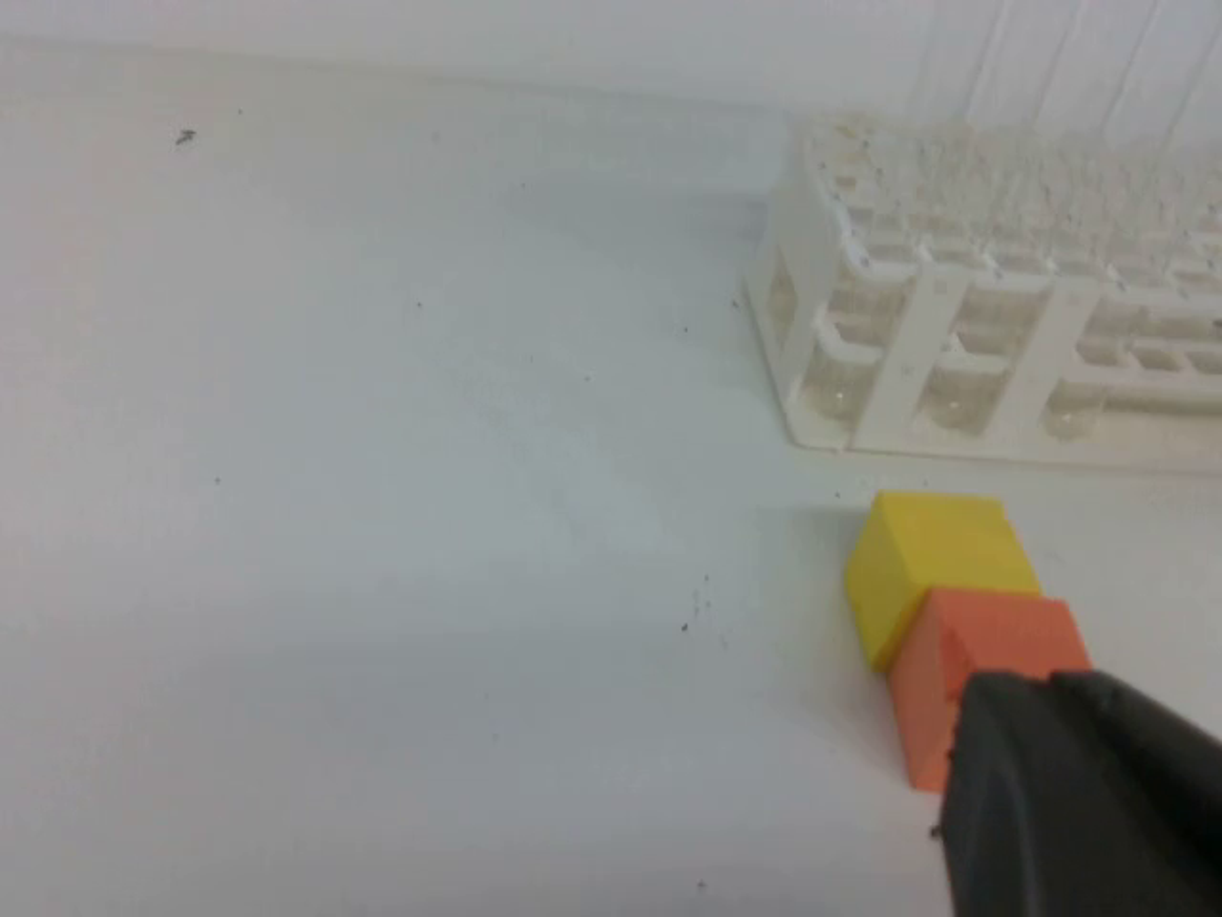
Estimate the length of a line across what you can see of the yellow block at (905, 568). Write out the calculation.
Physical size: about 5.0 cm
Edge pixels: (849, 597), (1005, 520)
Size in the image = sqrt((1005 - 849)^2 + (597 - 520)^2) = 174 px
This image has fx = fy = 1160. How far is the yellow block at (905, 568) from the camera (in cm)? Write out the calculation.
Depth = focal length * physical size / size in the image = 1160 * 5.0 / 174 = 33.3 cm
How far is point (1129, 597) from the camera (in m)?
0.368
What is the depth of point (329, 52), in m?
0.607
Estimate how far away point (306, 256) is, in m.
0.462
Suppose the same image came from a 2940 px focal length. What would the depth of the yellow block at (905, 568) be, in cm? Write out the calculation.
Depth = focal length * physical size / size in the image = 2940 * 5.0 / 174 = 84.5 cm
